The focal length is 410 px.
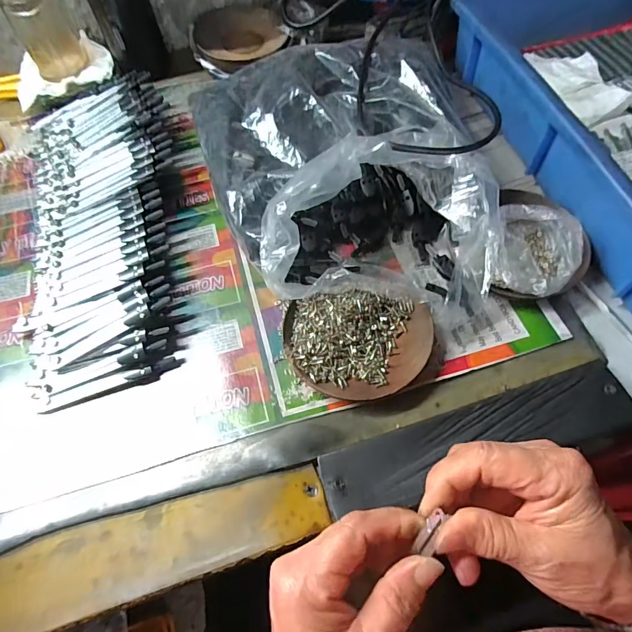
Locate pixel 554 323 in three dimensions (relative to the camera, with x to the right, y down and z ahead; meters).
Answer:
(0.195, 0.007, 0.333)

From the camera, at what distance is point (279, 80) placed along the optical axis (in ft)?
1.340

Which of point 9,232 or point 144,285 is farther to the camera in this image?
point 9,232

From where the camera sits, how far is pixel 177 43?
0.574 meters

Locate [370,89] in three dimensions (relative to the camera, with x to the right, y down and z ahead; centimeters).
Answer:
(5.4, -22.1, 41.1)

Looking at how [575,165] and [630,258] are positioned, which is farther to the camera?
[575,165]

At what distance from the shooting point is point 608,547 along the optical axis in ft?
0.605

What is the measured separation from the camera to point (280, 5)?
1.713 ft

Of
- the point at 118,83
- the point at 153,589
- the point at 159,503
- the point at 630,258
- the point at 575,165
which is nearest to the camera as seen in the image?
the point at 153,589

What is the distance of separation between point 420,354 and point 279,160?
221 mm

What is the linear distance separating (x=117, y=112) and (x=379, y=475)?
44.1 centimetres

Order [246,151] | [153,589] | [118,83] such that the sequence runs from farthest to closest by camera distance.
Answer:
[118,83], [246,151], [153,589]

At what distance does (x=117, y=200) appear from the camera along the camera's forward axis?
0.390m

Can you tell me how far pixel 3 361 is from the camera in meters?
0.342

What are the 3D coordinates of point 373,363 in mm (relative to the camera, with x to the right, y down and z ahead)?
(45, 37, 313)

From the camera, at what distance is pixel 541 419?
0.289 meters

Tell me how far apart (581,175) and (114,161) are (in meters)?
0.420

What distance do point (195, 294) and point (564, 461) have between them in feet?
0.986

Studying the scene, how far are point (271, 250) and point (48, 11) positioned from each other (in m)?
0.416

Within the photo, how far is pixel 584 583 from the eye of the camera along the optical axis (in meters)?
0.184

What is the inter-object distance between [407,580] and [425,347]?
0.163 metres

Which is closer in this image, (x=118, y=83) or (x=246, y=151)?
(x=246, y=151)

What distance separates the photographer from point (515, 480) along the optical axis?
7.63 inches
